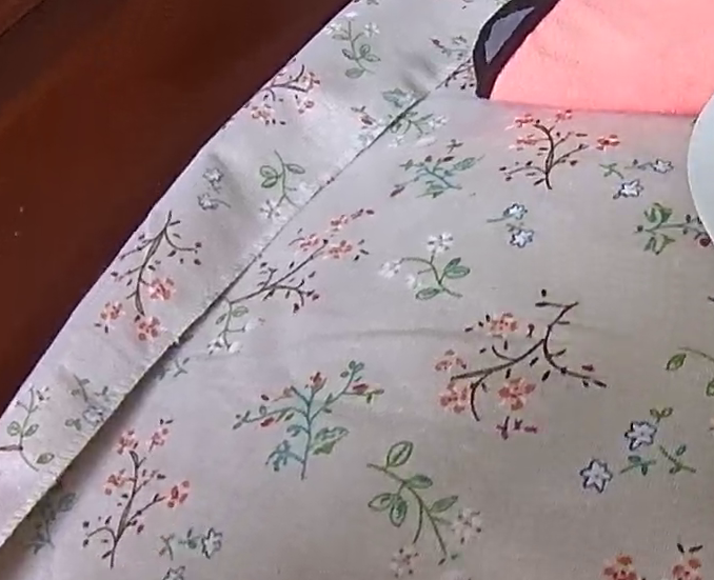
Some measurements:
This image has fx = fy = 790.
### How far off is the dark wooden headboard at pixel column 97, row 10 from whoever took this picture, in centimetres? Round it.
33 centimetres

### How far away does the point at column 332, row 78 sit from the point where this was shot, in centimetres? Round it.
40 centimetres

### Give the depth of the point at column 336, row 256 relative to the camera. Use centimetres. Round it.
33 centimetres

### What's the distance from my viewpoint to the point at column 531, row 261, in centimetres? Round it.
28 centimetres

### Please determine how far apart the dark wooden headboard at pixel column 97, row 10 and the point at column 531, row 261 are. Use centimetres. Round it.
22 centimetres

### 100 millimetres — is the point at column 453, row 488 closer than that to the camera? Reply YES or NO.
NO

